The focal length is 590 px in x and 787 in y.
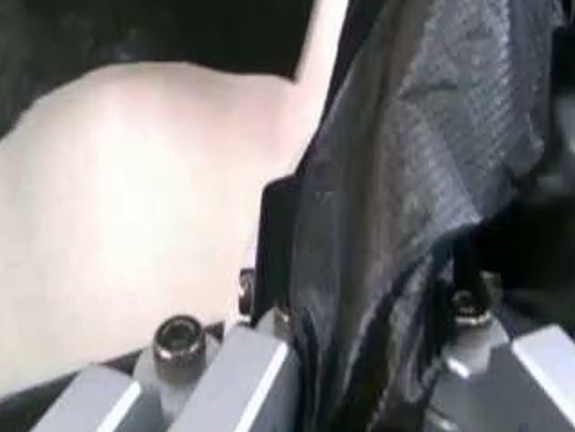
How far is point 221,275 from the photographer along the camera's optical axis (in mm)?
600

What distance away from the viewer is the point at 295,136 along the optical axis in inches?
21.93

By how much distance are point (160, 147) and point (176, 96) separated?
3.8 centimetres

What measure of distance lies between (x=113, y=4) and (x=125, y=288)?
0.22 meters

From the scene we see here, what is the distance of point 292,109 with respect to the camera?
0.54 meters

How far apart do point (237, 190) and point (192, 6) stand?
164 millimetres

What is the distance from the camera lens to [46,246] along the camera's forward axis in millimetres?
495

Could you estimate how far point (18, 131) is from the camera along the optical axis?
438 millimetres

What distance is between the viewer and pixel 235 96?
0.51 meters

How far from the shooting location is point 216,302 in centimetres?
61.7

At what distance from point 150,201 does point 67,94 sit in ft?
0.36

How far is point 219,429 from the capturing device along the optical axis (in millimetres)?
76

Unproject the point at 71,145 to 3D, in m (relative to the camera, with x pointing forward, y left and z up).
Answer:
(0.461, 0.170, 0.042)

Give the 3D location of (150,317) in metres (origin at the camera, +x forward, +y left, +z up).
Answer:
(0.582, 0.133, -0.074)

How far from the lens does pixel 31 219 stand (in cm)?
47.7

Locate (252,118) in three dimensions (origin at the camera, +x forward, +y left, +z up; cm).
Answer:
(52.8, 3.1, 6.6)

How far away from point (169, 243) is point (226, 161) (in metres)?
0.08
